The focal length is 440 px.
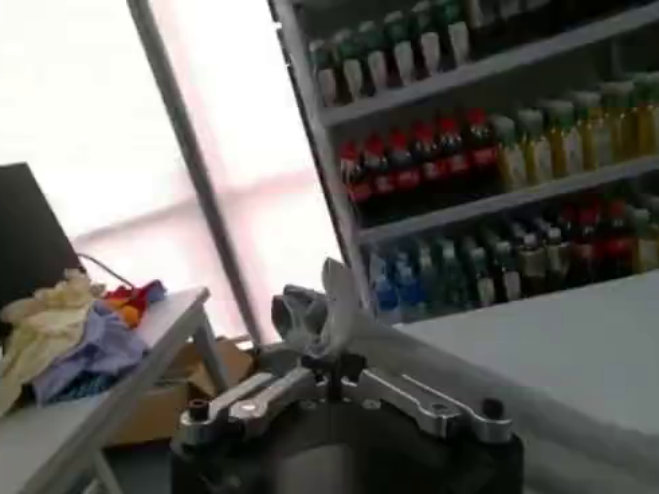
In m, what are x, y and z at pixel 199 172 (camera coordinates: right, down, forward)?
(-0.585, -0.333, 1.956)

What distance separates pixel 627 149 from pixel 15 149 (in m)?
2.464

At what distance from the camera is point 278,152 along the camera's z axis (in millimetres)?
1921

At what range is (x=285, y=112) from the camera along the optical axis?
1.868 meters

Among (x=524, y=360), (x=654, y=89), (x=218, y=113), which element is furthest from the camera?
(x=218, y=113)

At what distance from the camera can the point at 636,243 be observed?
1253 millimetres

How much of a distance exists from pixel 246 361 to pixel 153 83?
51.23 inches

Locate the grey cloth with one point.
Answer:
(324, 316)

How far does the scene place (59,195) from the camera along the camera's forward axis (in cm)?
210.1

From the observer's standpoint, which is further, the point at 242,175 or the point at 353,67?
the point at 242,175

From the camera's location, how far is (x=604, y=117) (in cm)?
120.0

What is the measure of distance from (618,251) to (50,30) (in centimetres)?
231.2

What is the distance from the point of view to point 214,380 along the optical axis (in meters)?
1.065

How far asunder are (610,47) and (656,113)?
16.39 inches

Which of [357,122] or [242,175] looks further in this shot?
[242,175]

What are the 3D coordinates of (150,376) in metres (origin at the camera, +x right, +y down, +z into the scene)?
(-0.311, 0.225, 0.748)

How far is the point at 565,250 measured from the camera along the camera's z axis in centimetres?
128.0

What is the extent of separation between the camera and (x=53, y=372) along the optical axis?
2.202 ft
